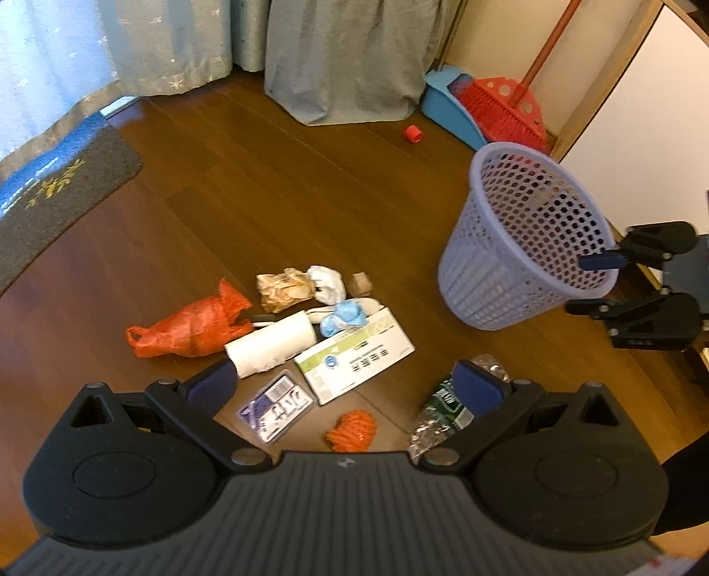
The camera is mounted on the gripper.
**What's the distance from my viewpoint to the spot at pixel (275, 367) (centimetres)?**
Around 41.3 cm

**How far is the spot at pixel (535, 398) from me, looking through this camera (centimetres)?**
Around 8.0 cm

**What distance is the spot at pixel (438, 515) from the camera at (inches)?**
Around 1.8 in

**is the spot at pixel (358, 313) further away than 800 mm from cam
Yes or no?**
No

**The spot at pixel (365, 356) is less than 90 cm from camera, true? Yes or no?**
Yes

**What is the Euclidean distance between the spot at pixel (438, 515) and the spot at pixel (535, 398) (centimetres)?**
Around 5.2 cm

